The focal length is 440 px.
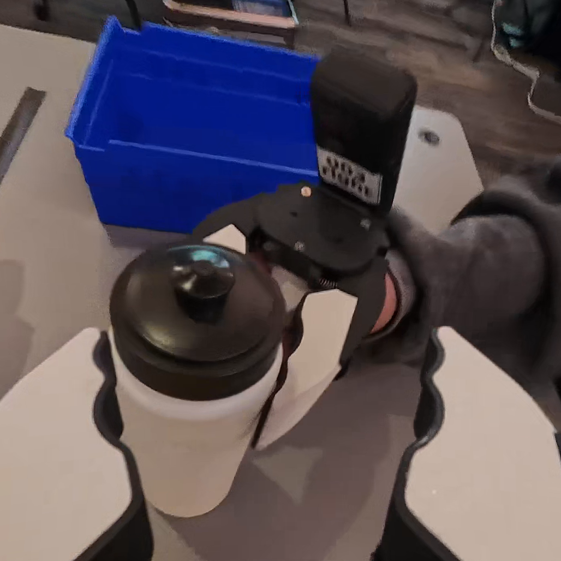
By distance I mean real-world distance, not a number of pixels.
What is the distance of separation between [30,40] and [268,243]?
59.6cm

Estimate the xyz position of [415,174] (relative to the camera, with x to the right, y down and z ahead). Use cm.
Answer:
(18.1, -13.4, 62.8)

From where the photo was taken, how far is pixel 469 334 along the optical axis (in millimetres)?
399

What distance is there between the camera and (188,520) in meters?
0.291

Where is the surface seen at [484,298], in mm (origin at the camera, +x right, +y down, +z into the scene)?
(174, 19, 381)

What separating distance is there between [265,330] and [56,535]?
4.08 inches

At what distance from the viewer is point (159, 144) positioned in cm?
55.9

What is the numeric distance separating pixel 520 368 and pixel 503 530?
0.431m

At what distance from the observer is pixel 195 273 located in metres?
0.150

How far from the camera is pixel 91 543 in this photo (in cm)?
5.9

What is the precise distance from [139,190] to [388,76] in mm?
285

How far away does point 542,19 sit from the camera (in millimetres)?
2930

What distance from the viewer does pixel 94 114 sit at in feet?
1.454

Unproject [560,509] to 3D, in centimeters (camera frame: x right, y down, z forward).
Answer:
(4.5, 3.7, 6.6)

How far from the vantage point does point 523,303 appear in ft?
1.328

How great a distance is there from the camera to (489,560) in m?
0.057
